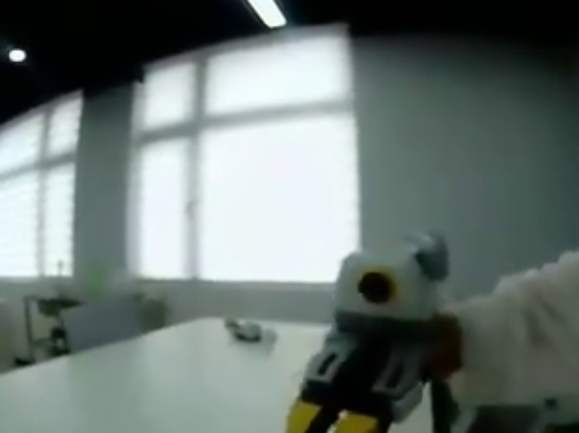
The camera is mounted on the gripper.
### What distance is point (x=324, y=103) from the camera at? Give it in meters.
The estimated depth of point (x=324, y=103) from the camera is 2.590 m.

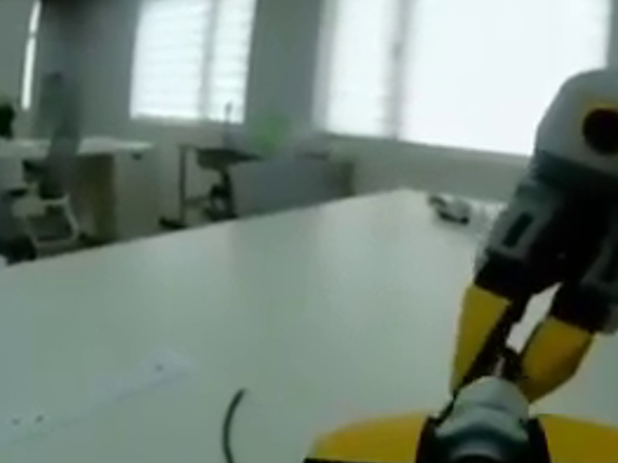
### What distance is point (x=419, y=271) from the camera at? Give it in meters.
The estimated depth of point (x=419, y=271) from the camera is 1.111 m.

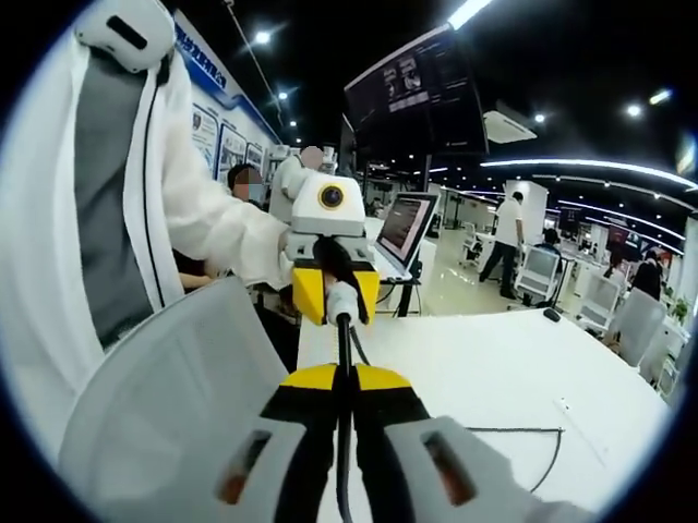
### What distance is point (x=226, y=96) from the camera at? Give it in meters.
The estimated depth of point (x=226, y=96) from the camera is 1.768 m.

